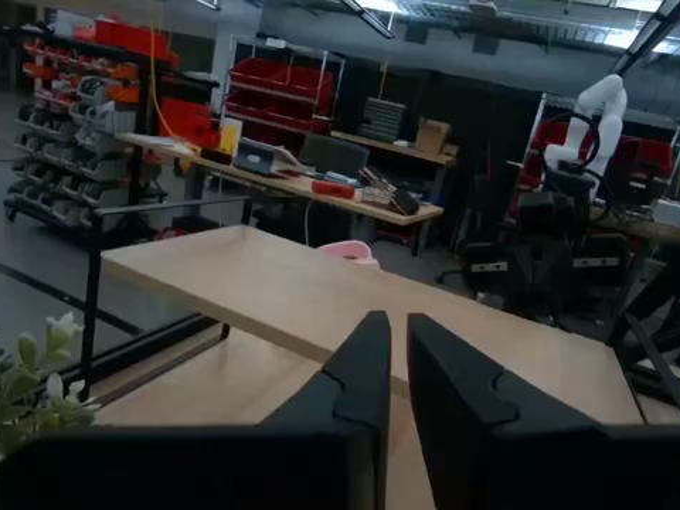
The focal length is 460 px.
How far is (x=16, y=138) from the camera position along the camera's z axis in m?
3.106

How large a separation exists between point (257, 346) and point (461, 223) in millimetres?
4027

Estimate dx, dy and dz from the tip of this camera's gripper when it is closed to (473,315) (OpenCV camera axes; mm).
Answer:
(106, 34, 298)

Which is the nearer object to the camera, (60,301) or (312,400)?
(312,400)

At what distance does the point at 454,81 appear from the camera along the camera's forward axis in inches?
180.93

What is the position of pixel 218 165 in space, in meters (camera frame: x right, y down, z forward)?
(-0.614, -0.457, 2.361)

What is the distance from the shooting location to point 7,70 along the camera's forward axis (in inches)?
187.09

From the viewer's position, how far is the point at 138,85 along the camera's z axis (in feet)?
8.837

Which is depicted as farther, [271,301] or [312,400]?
[271,301]

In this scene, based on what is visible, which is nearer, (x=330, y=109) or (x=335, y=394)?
(x=335, y=394)

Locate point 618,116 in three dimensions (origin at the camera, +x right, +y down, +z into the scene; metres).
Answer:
(1.335, -0.662, 2.140)

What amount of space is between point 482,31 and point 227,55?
2662mm

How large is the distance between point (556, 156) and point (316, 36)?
11.653ft

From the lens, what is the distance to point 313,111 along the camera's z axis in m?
4.729

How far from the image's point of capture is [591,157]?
2.236 metres

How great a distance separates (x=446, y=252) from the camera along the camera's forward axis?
174.20 inches

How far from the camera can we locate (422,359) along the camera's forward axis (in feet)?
0.290

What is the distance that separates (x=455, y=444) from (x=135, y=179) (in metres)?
3.301

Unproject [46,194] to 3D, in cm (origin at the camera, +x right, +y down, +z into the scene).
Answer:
(-189.8, -38.9, 302.0)

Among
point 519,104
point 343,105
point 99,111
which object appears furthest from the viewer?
point 343,105

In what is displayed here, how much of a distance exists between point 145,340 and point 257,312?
9.72 inches

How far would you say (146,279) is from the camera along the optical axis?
341 millimetres

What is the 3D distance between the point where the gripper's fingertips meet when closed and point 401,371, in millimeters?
179

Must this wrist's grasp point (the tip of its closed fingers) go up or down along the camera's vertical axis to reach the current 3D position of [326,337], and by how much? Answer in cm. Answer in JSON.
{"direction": "down", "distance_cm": 3.4}

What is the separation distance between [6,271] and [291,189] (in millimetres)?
1606

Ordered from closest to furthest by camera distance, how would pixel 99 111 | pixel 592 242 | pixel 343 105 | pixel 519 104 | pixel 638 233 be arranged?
pixel 592 242 → pixel 638 233 → pixel 99 111 → pixel 519 104 → pixel 343 105

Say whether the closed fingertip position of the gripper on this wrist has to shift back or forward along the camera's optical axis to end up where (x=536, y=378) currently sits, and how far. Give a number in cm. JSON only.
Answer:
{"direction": "forward", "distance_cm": 19.8}
